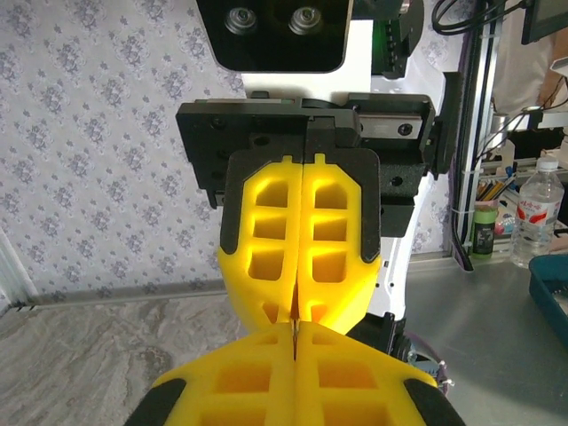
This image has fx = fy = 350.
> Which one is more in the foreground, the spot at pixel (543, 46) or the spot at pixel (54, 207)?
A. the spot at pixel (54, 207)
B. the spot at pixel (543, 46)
B. the spot at pixel (543, 46)
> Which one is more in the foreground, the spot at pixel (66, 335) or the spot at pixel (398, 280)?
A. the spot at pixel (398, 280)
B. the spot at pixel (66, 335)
A. the spot at pixel (398, 280)
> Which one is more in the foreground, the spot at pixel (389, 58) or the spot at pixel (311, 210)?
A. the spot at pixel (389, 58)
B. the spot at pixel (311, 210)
B. the spot at pixel (311, 210)
